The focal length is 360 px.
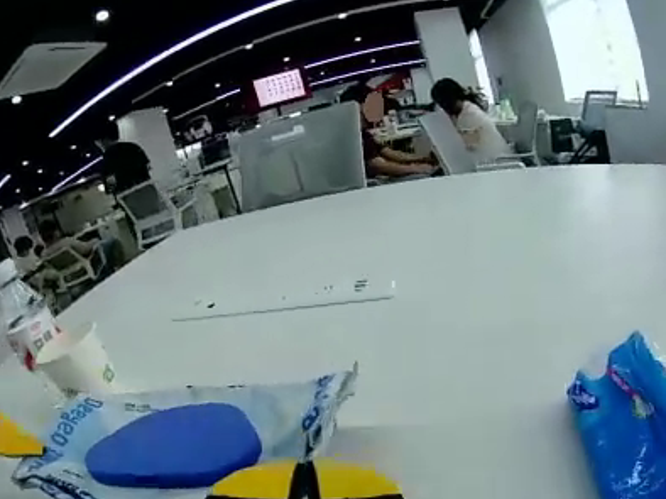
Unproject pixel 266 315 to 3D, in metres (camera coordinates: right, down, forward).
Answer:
(-0.076, 0.075, 0.398)

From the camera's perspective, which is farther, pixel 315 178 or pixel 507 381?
pixel 315 178

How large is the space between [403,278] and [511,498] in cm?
28.7

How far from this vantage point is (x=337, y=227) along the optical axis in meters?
0.67

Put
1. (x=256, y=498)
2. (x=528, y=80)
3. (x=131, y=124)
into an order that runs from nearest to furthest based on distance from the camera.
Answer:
(x=256, y=498) < (x=528, y=80) < (x=131, y=124)

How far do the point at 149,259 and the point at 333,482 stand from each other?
2.998 feet

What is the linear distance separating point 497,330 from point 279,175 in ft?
3.17

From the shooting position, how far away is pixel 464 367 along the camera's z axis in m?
0.24

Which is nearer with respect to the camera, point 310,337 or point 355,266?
point 310,337

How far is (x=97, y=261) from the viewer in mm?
3314

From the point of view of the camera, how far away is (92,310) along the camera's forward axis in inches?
23.44

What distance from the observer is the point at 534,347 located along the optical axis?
24.2 cm

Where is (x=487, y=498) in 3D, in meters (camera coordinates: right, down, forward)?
(0.087, 0.126, 0.142)

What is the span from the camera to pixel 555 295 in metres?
0.30

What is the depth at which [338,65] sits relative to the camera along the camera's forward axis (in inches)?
213.35

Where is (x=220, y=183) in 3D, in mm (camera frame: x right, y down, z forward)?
(-1212, -750, 3752)

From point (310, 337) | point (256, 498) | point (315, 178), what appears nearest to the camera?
point (256, 498)

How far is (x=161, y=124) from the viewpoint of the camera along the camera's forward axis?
5.13 metres

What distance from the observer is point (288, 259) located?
560 millimetres

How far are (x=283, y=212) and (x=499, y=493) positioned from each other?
841 mm

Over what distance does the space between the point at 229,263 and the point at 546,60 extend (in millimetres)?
4332

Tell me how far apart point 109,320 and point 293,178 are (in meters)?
0.74

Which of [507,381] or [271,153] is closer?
[507,381]
